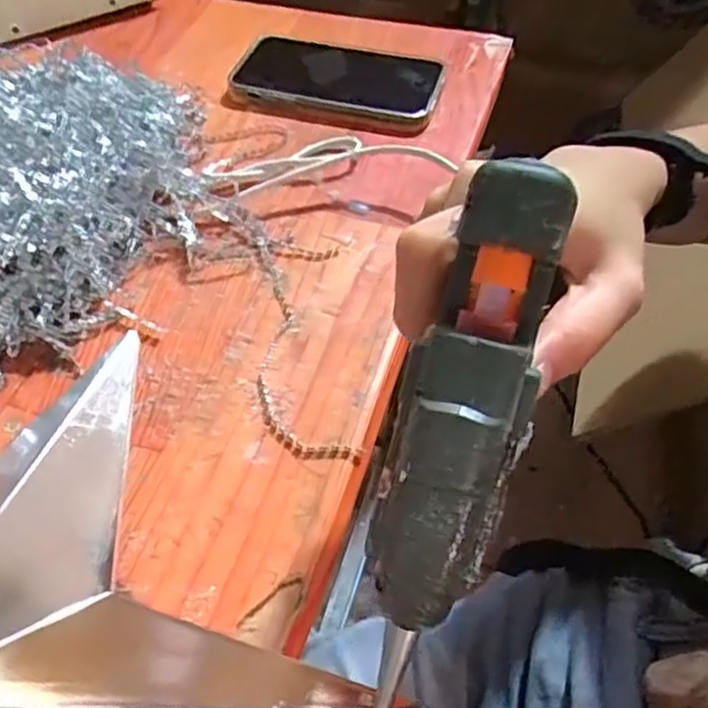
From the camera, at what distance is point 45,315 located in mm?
336

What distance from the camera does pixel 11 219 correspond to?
12.84 inches

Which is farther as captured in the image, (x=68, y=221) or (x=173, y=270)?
(x=173, y=270)

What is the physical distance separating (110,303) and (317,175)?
158mm

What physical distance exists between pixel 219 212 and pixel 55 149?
98 millimetres

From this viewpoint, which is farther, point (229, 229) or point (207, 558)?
point (229, 229)

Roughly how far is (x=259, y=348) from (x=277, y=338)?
0.036 ft

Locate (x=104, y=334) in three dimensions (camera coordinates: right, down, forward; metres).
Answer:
(-0.135, -0.011, 0.352)

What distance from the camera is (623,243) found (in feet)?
0.719

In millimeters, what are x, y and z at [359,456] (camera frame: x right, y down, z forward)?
(2, 47, 310)

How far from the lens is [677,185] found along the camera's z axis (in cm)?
30.4

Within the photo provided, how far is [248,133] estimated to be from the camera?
0.463m

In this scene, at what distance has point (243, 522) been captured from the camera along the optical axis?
0.957 ft

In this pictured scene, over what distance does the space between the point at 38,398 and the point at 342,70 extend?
1.197ft

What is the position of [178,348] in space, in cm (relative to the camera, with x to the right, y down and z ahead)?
(-9.3, -0.3, 34.7)

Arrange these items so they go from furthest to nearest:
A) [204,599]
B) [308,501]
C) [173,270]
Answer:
[173,270] > [308,501] > [204,599]

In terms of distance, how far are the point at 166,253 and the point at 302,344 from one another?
0.107m

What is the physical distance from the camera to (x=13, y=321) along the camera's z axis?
1.084 ft

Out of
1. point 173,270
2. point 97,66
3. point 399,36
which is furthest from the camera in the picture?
point 399,36

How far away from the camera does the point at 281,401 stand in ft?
1.075

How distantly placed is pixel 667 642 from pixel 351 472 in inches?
7.91

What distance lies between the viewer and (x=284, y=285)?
376 mm

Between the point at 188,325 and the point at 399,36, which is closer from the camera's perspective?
the point at 188,325
